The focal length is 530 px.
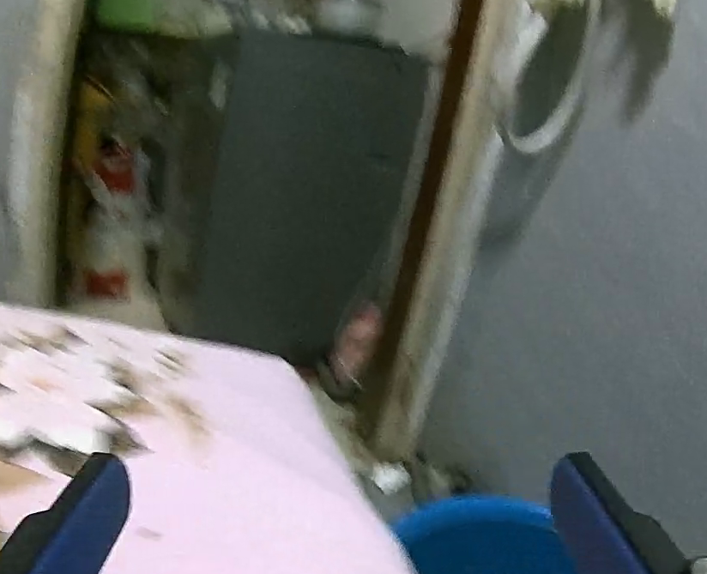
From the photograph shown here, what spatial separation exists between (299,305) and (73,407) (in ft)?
3.296

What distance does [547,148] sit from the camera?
0.895 meters

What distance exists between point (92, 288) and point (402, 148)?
1.027 metres

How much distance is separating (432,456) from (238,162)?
0.766 m

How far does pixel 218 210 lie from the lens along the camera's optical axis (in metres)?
1.089

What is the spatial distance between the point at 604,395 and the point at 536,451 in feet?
0.615

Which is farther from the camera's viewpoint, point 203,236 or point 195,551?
point 203,236

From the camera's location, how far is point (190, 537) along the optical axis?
230 mm

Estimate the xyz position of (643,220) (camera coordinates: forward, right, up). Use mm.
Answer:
(719, 447, 105)

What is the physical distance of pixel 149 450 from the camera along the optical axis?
273 mm

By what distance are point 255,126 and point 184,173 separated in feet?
1.001

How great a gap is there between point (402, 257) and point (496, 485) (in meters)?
0.494

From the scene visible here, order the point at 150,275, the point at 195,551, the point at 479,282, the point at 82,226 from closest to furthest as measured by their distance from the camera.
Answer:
the point at 195,551, the point at 479,282, the point at 82,226, the point at 150,275

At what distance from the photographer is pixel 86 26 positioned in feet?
4.189

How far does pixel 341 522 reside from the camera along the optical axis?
0.264 meters

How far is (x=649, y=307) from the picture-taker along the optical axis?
707mm

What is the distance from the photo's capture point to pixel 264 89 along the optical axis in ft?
3.373

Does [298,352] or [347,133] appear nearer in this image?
[347,133]

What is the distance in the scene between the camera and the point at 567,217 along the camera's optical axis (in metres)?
0.855

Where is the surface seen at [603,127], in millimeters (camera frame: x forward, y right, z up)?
(781, 417, 268)

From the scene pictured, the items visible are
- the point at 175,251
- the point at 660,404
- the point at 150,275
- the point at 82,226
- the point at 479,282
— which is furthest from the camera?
the point at 150,275

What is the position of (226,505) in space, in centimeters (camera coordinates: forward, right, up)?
(25.5, -6.6, -11.5)

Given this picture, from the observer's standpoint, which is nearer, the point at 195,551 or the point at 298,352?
the point at 195,551
